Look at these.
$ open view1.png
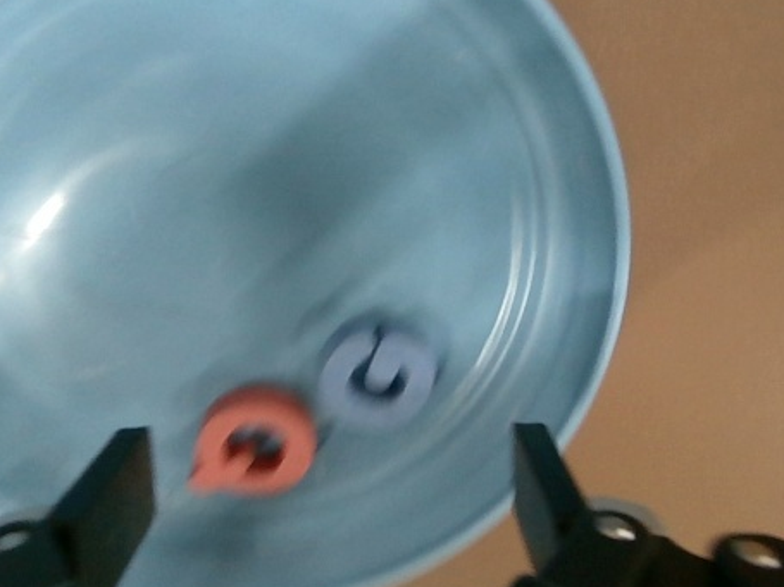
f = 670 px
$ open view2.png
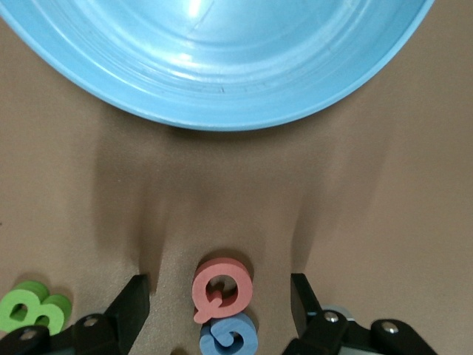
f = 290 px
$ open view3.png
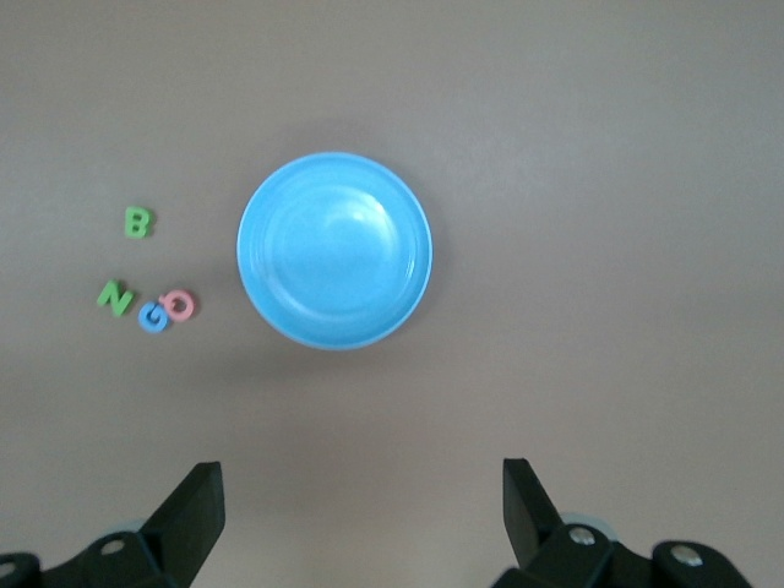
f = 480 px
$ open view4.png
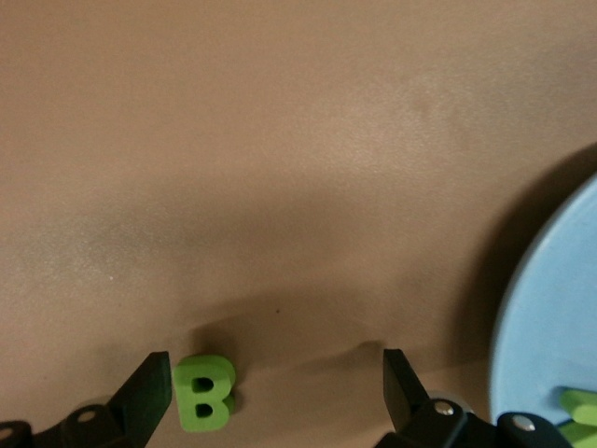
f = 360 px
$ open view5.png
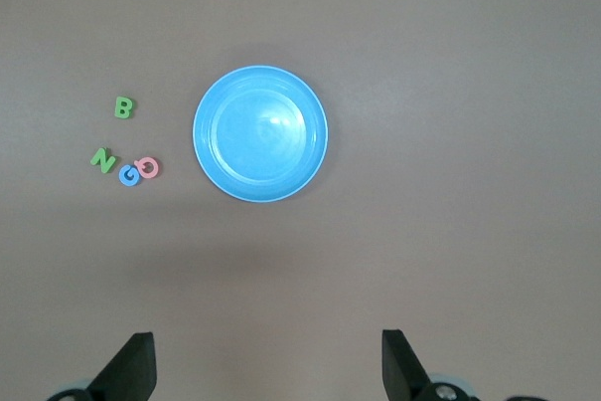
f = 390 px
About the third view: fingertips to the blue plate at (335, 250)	35.6 cm
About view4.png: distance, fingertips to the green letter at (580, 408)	12.7 cm
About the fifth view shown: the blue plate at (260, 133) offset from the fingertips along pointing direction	43.5 cm
